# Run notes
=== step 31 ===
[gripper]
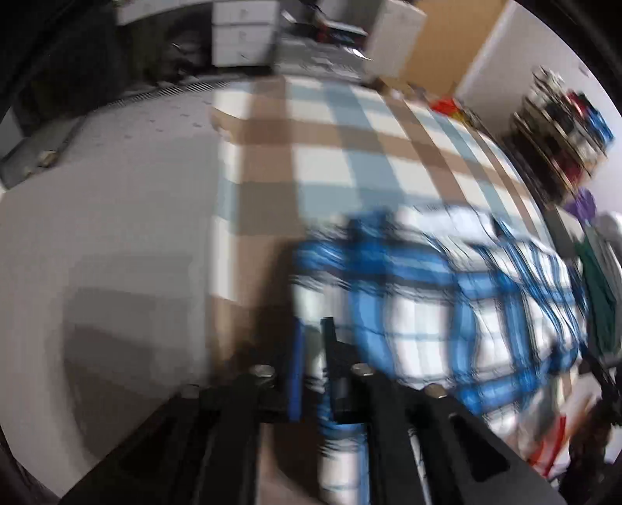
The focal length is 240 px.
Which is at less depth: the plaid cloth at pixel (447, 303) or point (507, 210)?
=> the plaid cloth at pixel (447, 303)
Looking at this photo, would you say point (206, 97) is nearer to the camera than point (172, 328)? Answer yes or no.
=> no
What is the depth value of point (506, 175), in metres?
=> roughly 0.333 meters
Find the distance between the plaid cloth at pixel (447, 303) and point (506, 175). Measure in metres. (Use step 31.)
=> roughly 0.401 meters
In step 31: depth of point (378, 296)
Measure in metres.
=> roughly 0.134 meters
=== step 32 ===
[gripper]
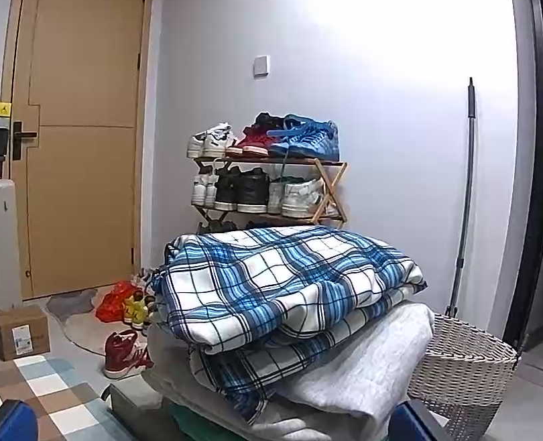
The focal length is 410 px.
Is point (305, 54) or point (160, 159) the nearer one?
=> point (305, 54)
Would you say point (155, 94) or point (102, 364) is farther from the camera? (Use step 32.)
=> point (155, 94)
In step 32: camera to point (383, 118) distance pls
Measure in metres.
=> roughly 1.437 meters
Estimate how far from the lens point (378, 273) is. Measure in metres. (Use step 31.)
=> roughly 0.139 meters
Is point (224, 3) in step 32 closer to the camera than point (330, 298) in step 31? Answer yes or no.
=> no
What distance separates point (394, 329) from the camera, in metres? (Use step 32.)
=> roughly 0.357 meters
